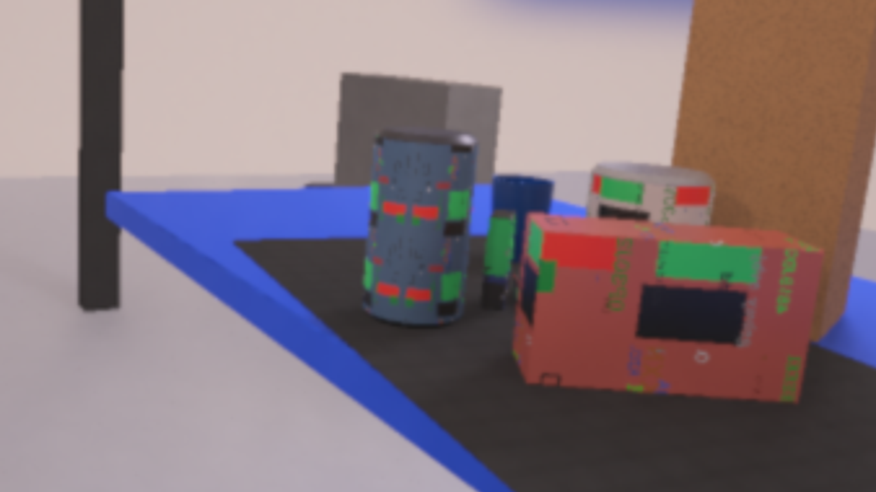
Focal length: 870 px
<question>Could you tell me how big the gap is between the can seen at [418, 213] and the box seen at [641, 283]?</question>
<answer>5.1 cm</answer>
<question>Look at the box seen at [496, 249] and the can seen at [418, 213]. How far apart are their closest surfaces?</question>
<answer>2.2 cm</answer>
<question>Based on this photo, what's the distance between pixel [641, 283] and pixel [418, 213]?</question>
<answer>14.0 cm</answer>
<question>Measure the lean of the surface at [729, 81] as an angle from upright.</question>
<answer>0°</answer>
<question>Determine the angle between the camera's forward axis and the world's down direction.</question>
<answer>78°</answer>
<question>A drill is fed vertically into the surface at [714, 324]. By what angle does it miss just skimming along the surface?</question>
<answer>0°</answer>
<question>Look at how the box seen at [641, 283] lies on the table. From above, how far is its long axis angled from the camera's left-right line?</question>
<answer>4°</answer>
